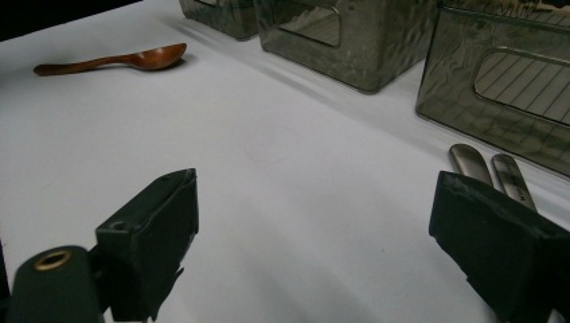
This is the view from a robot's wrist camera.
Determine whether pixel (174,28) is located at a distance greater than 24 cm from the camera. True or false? True
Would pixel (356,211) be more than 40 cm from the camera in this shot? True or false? False
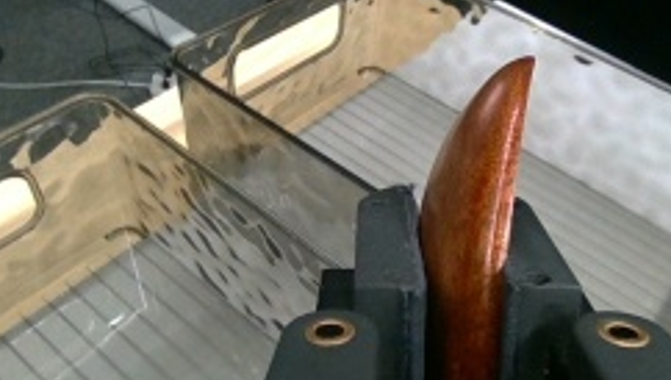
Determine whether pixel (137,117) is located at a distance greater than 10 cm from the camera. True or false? True
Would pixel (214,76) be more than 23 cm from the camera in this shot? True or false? True
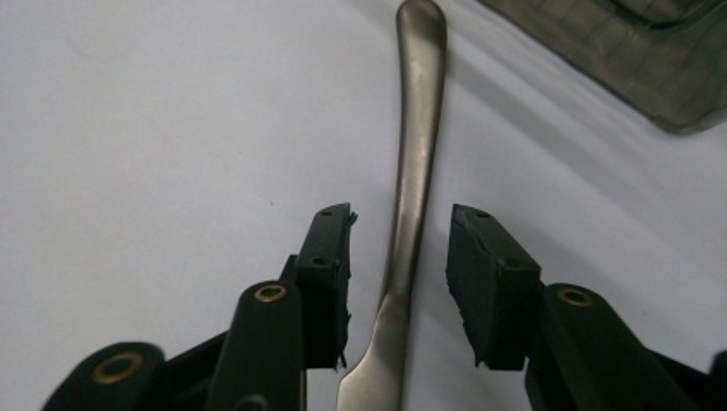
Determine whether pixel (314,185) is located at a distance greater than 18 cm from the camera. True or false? False
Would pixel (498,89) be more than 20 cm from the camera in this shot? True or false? False
